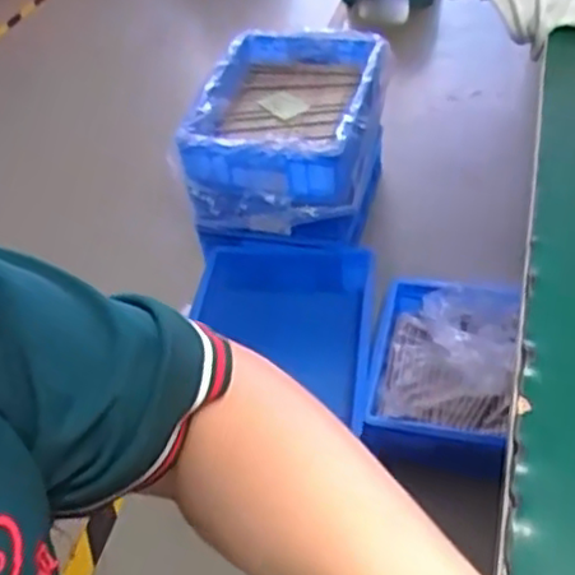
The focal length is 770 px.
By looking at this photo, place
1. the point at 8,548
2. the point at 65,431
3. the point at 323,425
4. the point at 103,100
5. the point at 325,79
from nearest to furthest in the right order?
the point at 8,548 < the point at 65,431 < the point at 323,425 < the point at 325,79 < the point at 103,100

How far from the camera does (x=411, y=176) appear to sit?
1.791 metres

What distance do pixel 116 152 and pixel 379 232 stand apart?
0.822 m

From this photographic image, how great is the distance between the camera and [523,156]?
1595 millimetres

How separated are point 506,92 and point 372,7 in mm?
443

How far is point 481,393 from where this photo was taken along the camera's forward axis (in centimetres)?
111.8

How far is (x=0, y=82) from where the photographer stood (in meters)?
2.098

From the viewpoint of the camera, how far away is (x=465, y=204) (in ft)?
5.533

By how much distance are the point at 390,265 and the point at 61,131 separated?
1014 mm

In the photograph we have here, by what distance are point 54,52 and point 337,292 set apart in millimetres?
1238

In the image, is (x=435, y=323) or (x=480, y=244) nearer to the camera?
(x=435, y=323)

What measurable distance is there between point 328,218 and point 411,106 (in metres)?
0.663

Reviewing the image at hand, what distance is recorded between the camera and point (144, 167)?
2205 millimetres

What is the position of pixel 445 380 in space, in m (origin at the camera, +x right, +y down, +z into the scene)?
(0.235, 0.137, 1.157)

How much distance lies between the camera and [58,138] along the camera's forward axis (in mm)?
2165

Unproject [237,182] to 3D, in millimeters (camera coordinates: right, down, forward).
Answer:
(-81, -172, 1264)

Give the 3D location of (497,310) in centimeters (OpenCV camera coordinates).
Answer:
(32.0, 3.4, 117.8)

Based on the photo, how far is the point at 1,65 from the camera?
6.826 ft

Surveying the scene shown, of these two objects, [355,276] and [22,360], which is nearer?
[22,360]

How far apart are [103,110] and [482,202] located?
1.104 metres

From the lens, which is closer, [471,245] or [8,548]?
[8,548]

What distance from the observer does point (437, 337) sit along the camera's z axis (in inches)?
47.01

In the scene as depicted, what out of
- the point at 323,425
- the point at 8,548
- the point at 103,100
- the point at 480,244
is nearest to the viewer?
the point at 8,548
